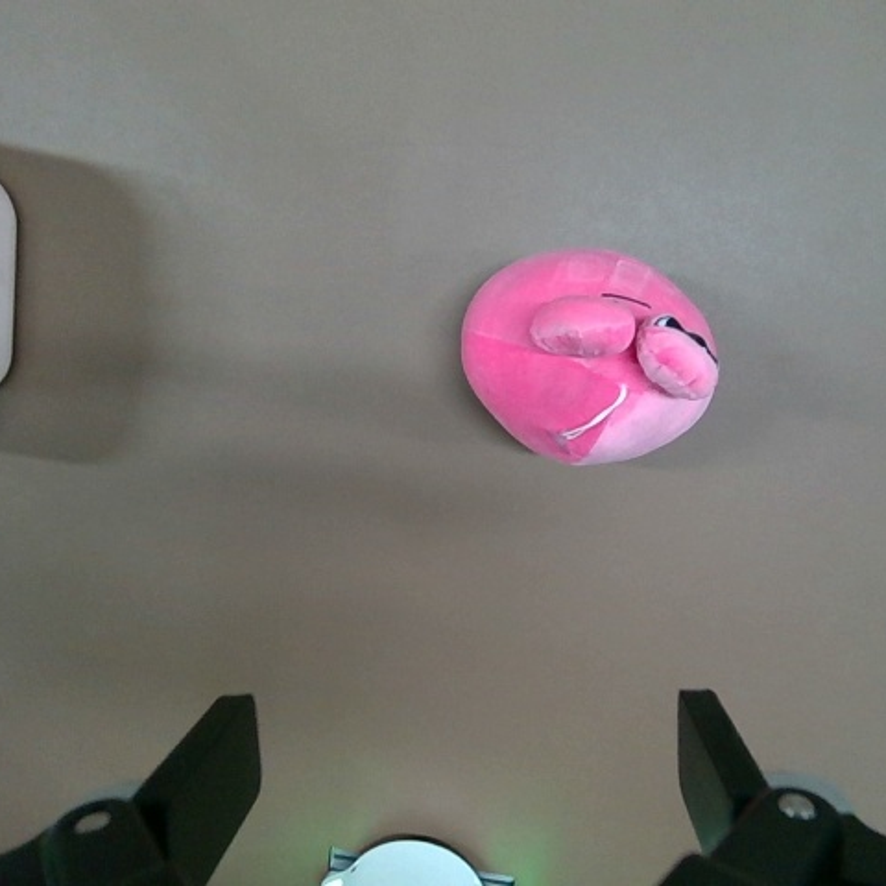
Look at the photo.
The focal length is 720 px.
Test item: indicate whether the toy near (591, 360) is located left or right of the gripper. Answer: right
Relative to the claw's center line in the wrist camera, how far up or down is the toy near (591, 360)? Measure in millimeters. Use signs: + is up. Answer: 79
find the forward offset of the toy near (591, 360) from the fingertips along the gripper's pointing direction
Measure in millimeters. Answer: 294
